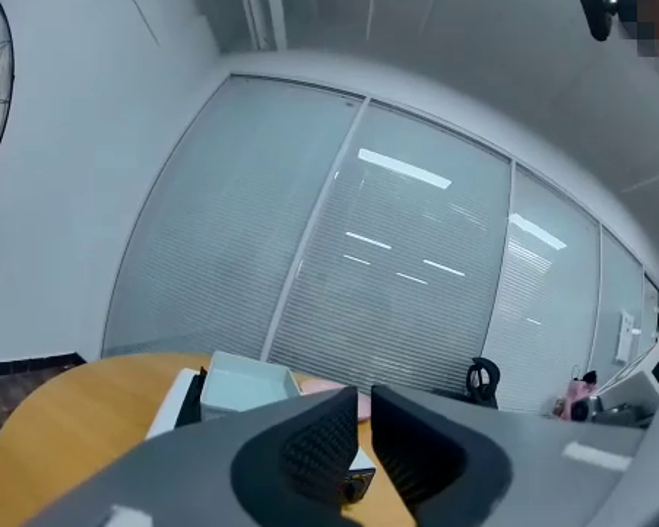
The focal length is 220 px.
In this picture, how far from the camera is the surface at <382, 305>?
1022 mm, roughly.
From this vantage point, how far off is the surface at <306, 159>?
That's 1225 mm.
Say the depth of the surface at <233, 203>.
About 1193 mm.
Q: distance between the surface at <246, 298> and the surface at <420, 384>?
approx 963 mm
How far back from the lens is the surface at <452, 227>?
1087 mm.
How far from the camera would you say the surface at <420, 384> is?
It's roughly 923 mm from the lens.
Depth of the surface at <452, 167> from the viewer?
It's about 1175 mm away.
